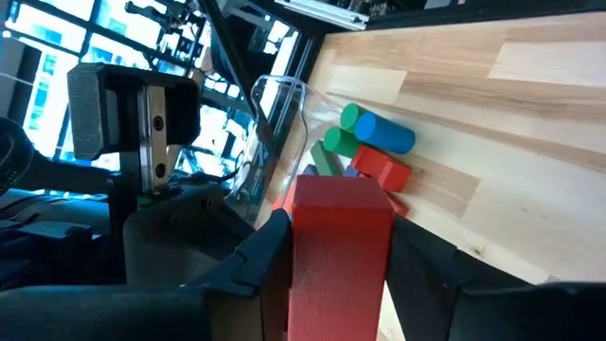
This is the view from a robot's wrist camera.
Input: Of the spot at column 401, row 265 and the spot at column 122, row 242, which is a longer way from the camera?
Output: the spot at column 122, row 242
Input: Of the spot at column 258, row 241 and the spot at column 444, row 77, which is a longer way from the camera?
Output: the spot at column 444, row 77
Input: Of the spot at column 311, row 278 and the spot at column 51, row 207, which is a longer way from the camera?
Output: the spot at column 51, row 207
